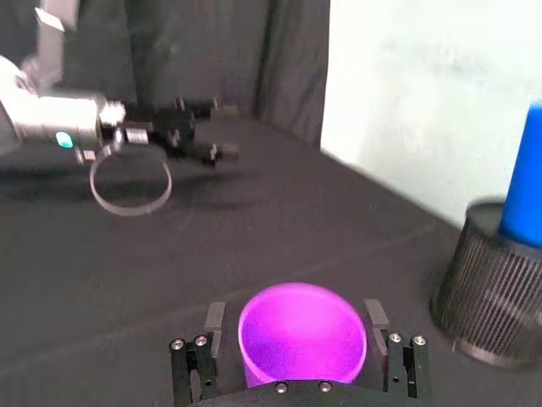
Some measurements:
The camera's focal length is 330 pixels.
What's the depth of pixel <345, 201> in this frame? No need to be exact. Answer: 48 centimetres
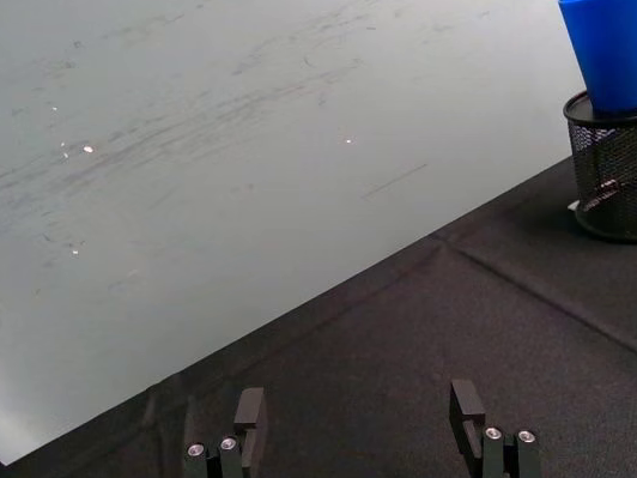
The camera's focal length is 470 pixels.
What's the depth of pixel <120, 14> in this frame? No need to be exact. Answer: 56 centimetres
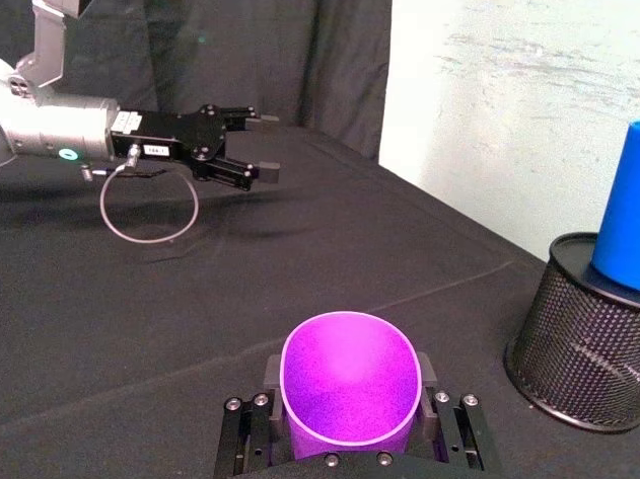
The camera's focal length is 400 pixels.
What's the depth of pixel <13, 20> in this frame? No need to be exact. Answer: 60 centimetres
